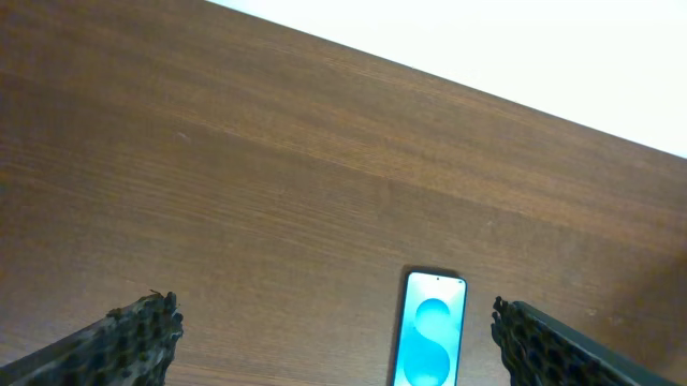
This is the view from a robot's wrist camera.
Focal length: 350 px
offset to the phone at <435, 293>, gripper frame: 10.7 cm right, 21.4 cm down, 24.7 cm forward
